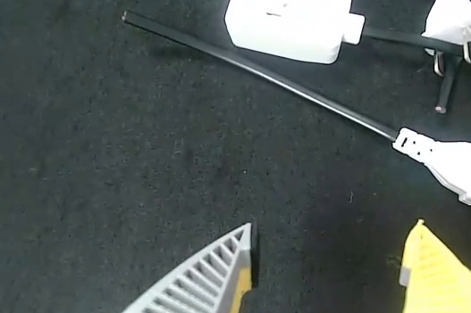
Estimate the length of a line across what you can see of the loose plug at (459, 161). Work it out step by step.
Physical size ≈ 2.1 cm
Endpoints: (453, 192), (464, 141)
Apparent size = √((464 − 453)² + (192 − 141)²) = 52 px
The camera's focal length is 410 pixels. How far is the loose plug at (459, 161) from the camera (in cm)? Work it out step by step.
Distance = focal length × physical size / apparent size = 410 × 2.1 / 52 = 16.6 cm
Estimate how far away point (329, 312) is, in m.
0.165
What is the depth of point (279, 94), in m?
0.182
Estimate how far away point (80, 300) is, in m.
0.171
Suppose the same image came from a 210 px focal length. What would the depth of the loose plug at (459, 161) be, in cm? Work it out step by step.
Distance = focal length × physical size / apparent size = 210 × 2.1 / 52 = 8.5 cm
